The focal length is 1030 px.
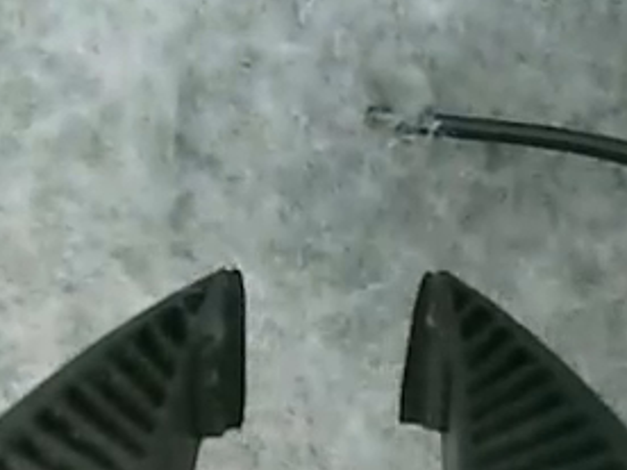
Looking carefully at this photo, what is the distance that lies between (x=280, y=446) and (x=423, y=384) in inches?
2.12

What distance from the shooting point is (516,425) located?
105 millimetres

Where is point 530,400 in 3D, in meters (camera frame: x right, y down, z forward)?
(0.022, 0.017, 0.108)

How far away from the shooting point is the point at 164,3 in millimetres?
157

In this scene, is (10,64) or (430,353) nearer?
(430,353)

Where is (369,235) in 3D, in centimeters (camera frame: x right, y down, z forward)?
(0.9, 0.0, 16.1)

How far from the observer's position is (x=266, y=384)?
0.165 m

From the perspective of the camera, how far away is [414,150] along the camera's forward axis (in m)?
0.158

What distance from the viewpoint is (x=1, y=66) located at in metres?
0.159

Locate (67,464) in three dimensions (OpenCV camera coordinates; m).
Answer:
(-0.023, 0.021, 0.097)

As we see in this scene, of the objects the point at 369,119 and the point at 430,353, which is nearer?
the point at 430,353

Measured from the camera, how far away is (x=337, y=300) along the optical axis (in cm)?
16.2

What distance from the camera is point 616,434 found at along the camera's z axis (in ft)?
0.337

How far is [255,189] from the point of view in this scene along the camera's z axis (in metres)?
0.160

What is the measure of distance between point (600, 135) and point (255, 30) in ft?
0.181

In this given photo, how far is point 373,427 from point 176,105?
0.059 metres

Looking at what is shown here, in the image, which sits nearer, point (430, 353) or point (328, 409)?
point (430, 353)

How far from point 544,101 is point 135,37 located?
64 mm

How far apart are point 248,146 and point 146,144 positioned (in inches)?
0.63

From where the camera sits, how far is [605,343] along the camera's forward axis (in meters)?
0.162
